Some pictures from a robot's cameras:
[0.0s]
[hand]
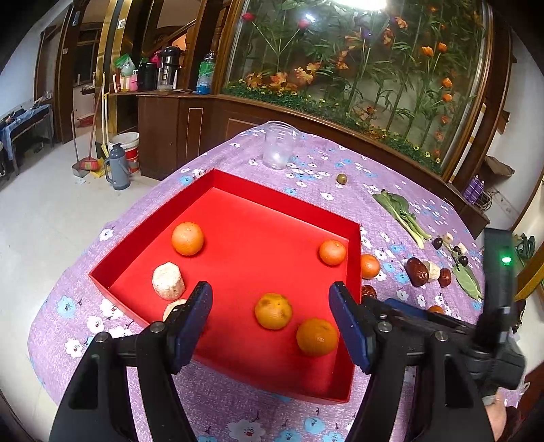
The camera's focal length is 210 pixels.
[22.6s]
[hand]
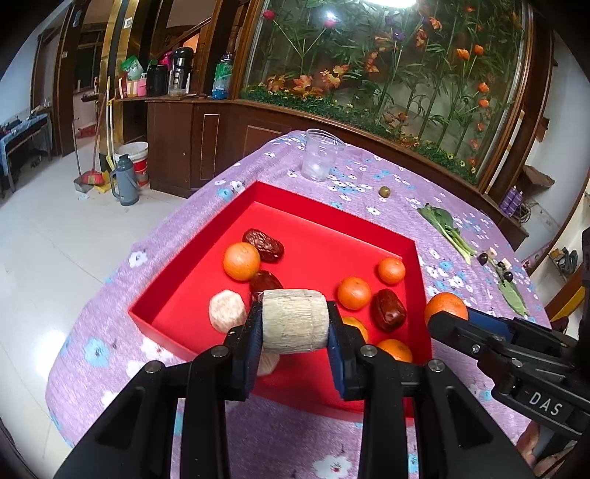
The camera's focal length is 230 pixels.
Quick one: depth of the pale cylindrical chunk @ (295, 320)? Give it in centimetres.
9.7cm
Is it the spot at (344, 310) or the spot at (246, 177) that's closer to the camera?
The spot at (344, 310)
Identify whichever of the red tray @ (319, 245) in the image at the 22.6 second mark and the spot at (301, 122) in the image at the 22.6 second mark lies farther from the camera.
The spot at (301, 122) in the image at the 22.6 second mark
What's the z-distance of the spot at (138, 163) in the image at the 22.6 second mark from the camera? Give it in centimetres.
130.9cm
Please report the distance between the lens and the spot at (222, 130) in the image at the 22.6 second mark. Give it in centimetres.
128.4cm
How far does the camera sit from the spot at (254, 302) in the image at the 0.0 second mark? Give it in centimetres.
19.2cm
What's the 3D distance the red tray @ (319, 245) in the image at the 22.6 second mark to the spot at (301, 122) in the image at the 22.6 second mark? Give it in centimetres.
117.5cm
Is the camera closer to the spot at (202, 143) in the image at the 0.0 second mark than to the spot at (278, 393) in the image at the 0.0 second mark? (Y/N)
N
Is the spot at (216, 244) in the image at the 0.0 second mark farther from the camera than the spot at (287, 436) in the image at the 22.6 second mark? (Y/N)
Y
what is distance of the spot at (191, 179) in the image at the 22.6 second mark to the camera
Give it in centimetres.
141.0cm
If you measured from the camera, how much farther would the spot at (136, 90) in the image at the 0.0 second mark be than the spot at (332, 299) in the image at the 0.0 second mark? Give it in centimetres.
96.7cm
